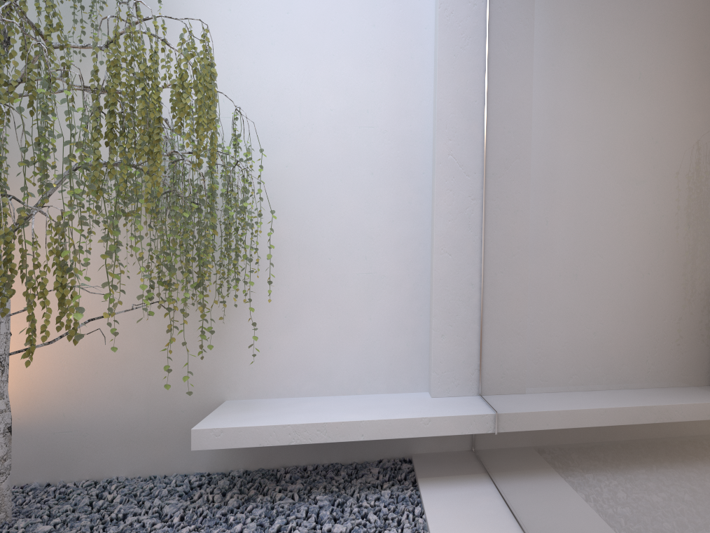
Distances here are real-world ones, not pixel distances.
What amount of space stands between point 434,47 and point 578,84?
2024mm

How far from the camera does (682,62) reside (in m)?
1.17

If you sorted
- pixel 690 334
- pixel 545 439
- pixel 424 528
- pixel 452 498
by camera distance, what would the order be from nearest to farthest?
pixel 690 334
pixel 545 439
pixel 424 528
pixel 452 498

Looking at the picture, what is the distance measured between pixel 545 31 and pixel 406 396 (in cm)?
219

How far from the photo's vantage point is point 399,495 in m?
3.03

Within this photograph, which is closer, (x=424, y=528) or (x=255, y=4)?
(x=424, y=528)

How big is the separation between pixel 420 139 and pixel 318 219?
778 millimetres

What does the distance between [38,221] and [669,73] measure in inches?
135

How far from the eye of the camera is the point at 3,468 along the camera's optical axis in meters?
3.14

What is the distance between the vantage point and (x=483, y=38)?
3527 millimetres

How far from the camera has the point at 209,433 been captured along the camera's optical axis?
301cm

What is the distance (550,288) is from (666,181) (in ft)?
2.97

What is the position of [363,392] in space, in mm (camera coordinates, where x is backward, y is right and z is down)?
(-3678, 62, 769)

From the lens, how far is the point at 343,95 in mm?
3728

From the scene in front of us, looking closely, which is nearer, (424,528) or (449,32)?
(424,528)

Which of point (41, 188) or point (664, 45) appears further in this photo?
point (41, 188)

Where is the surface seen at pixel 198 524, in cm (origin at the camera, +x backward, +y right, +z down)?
(-293, -68, 119)

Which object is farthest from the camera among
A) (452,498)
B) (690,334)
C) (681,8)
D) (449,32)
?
(449,32)

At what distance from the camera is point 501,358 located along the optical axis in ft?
9.46

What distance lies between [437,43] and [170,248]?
5.99 feet

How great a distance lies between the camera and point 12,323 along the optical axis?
374cm

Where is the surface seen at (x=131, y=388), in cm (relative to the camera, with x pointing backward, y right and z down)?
(-371, -119, 69)

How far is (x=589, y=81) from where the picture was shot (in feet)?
5.70
